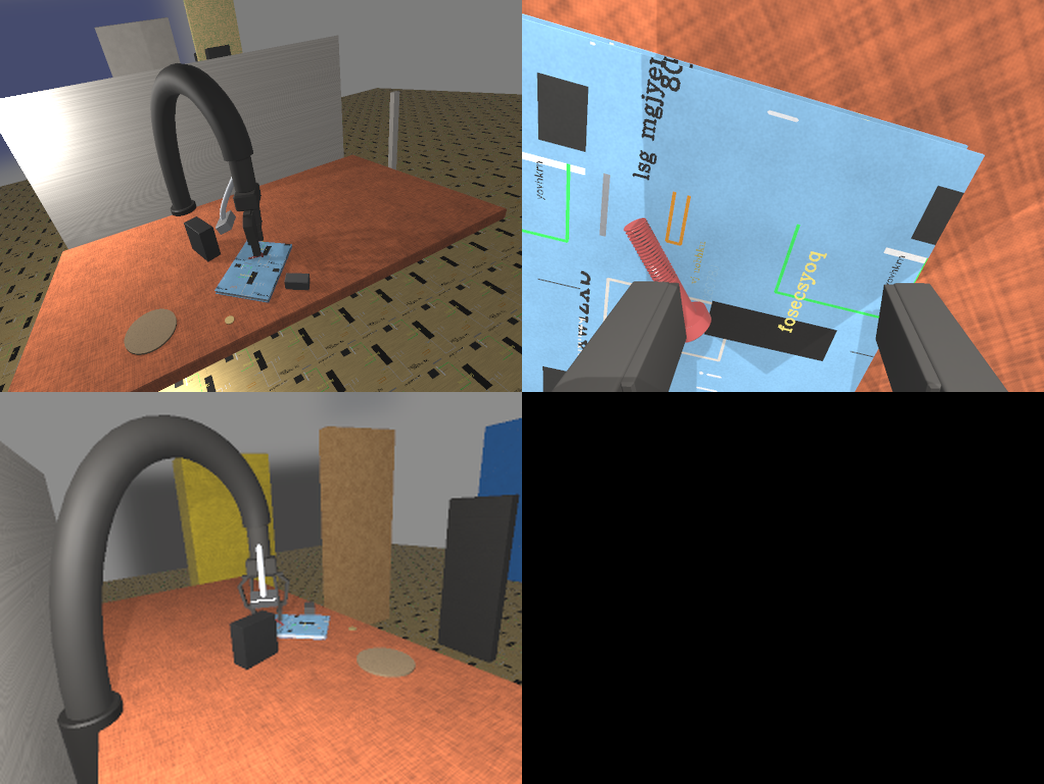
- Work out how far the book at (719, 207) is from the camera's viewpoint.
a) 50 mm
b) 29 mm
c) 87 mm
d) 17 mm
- c
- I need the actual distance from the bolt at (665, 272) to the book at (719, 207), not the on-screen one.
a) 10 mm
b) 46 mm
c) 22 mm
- c
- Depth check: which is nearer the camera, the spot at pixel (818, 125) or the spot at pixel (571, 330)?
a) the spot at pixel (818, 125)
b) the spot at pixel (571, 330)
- a
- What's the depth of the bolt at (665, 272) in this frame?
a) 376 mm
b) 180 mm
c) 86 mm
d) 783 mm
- c
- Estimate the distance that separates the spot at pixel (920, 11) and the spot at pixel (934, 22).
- 4 mm
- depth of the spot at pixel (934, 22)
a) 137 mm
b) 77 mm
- b
